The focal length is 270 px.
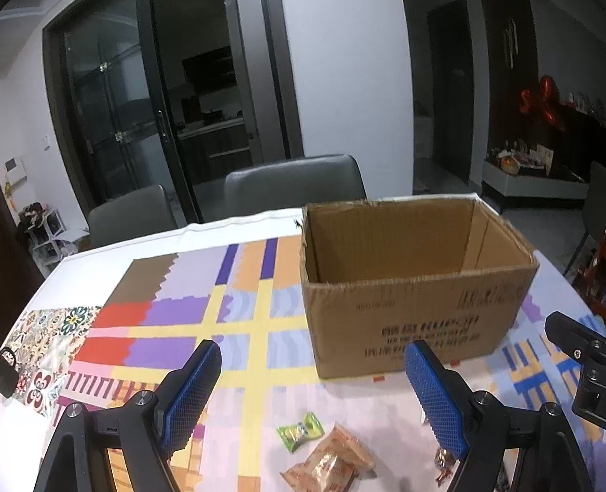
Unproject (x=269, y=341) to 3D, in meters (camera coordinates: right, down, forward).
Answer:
(-0.047, 0.130, 0.353)

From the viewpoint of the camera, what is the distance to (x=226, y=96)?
3101 mm

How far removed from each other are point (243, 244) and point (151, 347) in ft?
0.975

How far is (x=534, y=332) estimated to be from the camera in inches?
10.73

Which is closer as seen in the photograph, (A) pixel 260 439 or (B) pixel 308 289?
(B) pixel 308 289

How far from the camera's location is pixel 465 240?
33.7cm

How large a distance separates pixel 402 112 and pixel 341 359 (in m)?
1.357

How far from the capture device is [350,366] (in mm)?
271

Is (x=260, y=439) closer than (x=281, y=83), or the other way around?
(x=260, y=439)

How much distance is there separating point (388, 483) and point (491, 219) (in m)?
0.320

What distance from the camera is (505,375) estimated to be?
9.37 inches

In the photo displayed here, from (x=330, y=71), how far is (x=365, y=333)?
4.239 feet

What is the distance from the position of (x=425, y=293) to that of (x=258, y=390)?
0.224 metres

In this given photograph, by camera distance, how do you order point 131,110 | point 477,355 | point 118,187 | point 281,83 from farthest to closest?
point 118,187 > point 131,110 > point 281,83 > point 477,355

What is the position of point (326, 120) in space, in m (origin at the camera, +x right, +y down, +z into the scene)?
(0.112, -0.639, 1.262)

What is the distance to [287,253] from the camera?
52.9 cm

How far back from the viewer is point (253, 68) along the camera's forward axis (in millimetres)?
1258

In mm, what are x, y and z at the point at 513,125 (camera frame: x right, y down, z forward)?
(1957, -1202, 1792)

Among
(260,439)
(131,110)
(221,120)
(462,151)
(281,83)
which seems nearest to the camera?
(260,439)

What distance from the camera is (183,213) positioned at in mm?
1612

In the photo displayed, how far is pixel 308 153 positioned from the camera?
4.462 ft

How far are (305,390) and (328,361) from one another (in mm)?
57

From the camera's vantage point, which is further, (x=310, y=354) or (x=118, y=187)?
(x=118, y=187)
